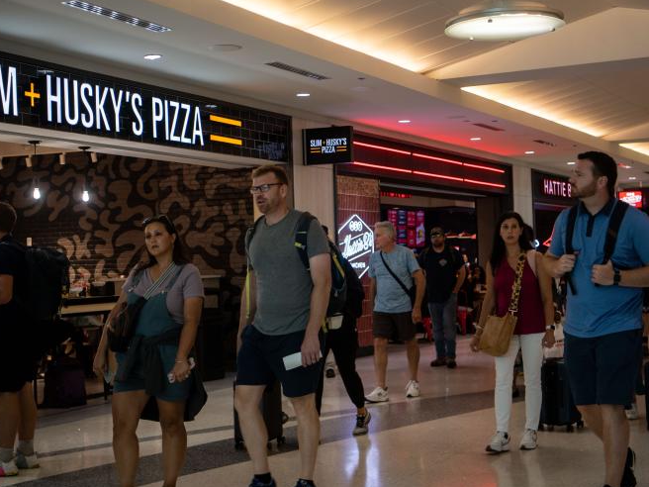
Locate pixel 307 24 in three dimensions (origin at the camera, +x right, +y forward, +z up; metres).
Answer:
(-0.17, 8.79, 2.13)

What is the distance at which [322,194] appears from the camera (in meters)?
12.1

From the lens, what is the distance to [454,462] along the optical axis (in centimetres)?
545

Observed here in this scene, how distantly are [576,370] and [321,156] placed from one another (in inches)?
298

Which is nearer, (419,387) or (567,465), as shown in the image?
(567,465)

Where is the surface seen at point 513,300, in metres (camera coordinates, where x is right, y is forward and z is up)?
(1.23, 5.83, -0.37)

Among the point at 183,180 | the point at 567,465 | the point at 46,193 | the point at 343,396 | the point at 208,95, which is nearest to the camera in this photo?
the point at 567,465

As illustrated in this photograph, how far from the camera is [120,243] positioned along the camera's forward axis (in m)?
14.0

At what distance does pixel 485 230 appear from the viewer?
18586 mm

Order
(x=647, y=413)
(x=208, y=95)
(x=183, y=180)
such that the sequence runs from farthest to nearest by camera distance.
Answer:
1. (x=183, y=180)
2. (x=208, y=95)
3. (x=647, y=413)

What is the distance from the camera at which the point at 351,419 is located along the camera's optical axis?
7163 mm

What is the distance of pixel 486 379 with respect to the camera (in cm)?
944

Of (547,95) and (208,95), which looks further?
(547,95)

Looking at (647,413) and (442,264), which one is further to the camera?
(442,264)

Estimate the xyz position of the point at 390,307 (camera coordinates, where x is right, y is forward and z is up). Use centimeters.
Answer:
(59, 817, -58)

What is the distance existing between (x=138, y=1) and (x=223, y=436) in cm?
323

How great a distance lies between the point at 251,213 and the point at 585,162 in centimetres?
758

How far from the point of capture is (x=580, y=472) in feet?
16.7

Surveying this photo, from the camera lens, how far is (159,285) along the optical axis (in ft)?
14.9

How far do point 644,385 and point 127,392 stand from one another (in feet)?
13.9

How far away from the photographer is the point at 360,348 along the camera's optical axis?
13.1 meters

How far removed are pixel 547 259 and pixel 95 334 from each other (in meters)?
8.04

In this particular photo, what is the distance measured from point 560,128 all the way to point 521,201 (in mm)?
4230
